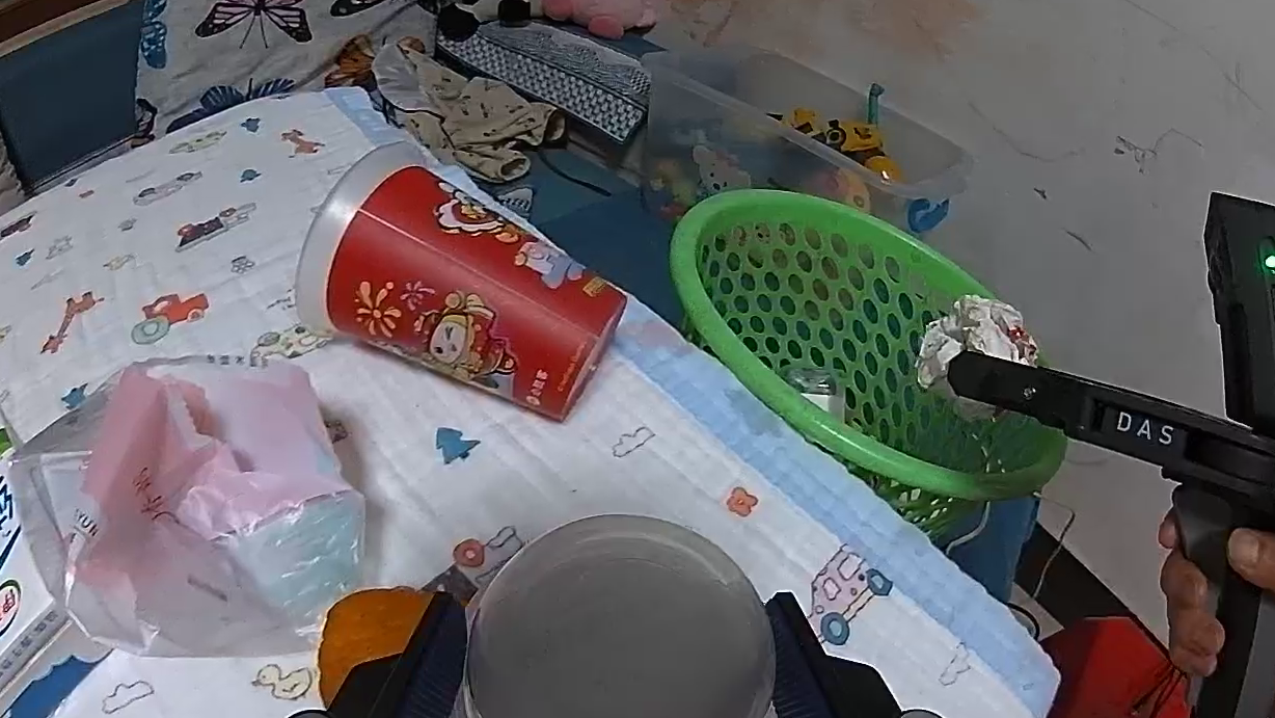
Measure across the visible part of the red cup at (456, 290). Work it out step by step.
Physical span ≈ 6.8 cm
Edges: (420, 366), (495, 209)
Span in pixels = √((495 - 420)² + (366 - 209)²) = 174 px
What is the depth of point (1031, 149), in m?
0.71
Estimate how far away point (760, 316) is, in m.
0.48
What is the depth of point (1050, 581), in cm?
100.5
